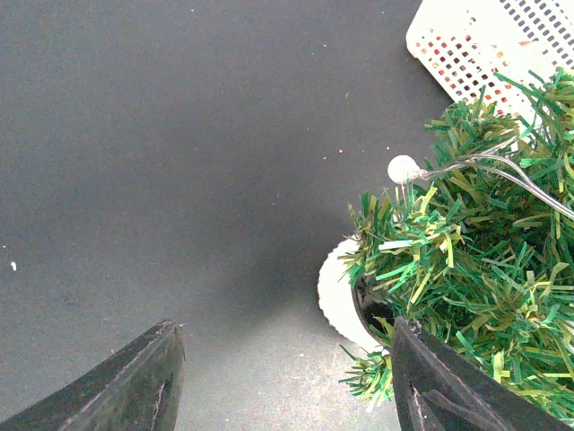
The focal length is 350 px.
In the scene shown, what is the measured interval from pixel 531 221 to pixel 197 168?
0.762 ft

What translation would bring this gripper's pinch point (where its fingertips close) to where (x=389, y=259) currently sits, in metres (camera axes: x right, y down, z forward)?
(0.036, -0.018, 0.033)

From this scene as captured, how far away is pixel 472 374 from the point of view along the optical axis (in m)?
0.063

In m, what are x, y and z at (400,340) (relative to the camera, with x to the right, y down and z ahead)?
(0.028, 0.031, 0.088)

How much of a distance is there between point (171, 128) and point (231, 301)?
148mm

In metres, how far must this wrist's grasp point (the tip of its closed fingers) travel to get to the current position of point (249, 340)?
0.188

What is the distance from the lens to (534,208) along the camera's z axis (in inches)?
5.32

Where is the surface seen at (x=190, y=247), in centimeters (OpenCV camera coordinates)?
(-7.5, 2.3, 27.2)

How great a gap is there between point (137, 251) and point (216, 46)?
0.655 ft

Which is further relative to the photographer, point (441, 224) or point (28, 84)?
point (28, 84)

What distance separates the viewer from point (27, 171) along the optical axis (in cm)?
24.4

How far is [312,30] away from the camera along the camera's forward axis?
0.371 m

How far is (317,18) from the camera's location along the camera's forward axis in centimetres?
37.7

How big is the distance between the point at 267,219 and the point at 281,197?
2.5cm

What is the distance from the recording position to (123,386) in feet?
0.203

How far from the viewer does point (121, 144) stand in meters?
0.272

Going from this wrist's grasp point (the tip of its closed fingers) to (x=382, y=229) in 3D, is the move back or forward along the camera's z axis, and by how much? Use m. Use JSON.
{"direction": "forward", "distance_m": 0.031}

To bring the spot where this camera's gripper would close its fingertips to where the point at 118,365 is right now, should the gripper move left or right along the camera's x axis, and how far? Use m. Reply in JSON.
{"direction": "left", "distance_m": 0.033}

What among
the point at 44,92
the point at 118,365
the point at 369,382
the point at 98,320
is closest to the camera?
the point at 118,365

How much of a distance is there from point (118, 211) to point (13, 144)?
8.4cm

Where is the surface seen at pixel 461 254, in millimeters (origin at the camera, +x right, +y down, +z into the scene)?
(62, 13, 125)

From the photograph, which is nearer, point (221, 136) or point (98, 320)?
point (98, 320)

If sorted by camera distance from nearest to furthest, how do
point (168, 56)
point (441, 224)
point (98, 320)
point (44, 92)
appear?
point (441, 224), point (98, 320), point (44, 92), point (168, 56)

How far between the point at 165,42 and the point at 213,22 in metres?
0.053

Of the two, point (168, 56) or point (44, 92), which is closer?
point (44, 92)

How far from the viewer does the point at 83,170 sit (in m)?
0.258

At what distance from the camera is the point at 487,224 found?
153 millimetres
